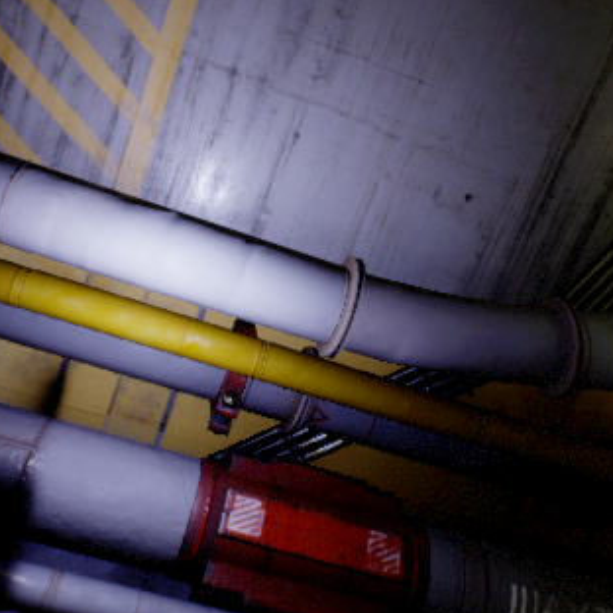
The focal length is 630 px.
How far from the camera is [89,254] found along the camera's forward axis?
348 centimetres

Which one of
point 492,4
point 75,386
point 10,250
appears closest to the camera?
point 492,4

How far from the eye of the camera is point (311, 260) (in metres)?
3.77

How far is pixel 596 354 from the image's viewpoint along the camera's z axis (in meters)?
3.93

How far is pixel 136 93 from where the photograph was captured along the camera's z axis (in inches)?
170

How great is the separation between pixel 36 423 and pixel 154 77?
8.10 feet

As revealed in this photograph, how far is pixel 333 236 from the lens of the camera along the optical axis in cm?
480

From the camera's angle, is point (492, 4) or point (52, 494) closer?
point (52, 494)

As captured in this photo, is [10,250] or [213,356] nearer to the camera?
[213,356]

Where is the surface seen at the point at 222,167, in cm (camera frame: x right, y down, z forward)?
(-62, -103, 455)

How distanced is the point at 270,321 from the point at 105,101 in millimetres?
2049

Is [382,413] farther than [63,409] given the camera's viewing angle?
No

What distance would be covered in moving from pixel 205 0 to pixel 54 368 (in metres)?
3.02

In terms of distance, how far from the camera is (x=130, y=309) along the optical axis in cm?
378

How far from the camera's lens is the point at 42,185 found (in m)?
3.39

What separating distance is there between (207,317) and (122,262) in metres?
1.50

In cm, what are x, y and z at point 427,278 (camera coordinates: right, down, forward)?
(95, -24, 497)

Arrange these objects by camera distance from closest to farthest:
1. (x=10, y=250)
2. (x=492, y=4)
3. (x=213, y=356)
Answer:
(x=213, y=356) < (x=492, y=4) < (x=10, y=250)

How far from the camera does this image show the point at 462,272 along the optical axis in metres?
4.97

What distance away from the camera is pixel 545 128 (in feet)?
15.2

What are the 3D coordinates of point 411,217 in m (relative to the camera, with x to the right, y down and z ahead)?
(0.80, -0.70, 4.79)

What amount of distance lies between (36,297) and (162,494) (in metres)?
1.47

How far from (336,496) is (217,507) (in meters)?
0.89
